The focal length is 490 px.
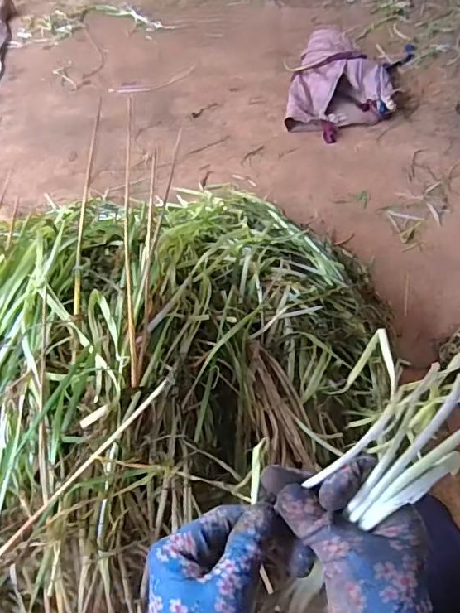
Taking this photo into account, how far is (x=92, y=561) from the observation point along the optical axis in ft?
1.463

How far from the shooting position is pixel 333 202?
1.159m

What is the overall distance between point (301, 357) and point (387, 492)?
1.252 ft

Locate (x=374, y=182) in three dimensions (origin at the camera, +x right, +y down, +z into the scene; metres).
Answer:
(0.345, -0.292, 1.202)

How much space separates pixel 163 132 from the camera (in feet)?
4.503

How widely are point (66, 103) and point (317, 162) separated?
30.19 inches

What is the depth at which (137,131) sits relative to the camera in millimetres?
1402

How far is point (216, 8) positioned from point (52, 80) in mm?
708

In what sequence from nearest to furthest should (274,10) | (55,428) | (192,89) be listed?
(55,428)
(192,89)
(274,10)

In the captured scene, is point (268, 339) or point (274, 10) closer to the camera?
point (268, 339)

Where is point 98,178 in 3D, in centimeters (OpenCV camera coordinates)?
(-32.1, -30.7, 121.8)

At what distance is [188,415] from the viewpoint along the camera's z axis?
0.539 m

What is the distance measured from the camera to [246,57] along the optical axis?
1.634 m

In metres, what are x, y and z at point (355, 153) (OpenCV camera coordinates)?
(0.316, -0.380, 1.272)

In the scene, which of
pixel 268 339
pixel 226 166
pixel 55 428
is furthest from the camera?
pixel 226 166

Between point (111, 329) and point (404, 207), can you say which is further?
point (404, 207)

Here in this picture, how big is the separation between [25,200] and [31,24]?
1.004 metres

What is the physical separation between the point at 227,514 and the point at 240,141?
1.168m

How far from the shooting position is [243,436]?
0.560 metres

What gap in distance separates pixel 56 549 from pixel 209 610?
230 mm

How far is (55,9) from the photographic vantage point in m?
1.875

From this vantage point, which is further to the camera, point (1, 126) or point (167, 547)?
point (1, 126)

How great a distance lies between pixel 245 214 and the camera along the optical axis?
0.918 meters
